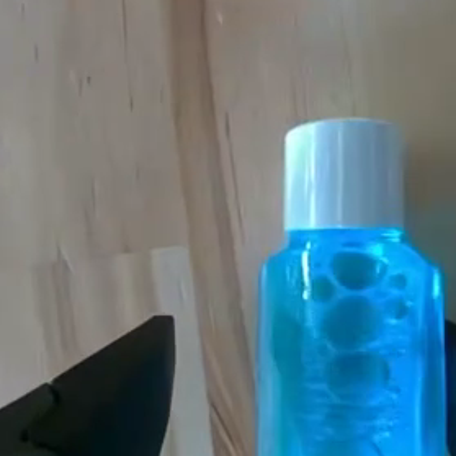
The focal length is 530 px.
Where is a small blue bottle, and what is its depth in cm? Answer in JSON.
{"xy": [348, 401], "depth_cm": 8.6}
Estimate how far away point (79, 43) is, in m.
0.122
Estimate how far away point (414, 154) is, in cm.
10.5
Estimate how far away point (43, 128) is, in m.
0.123
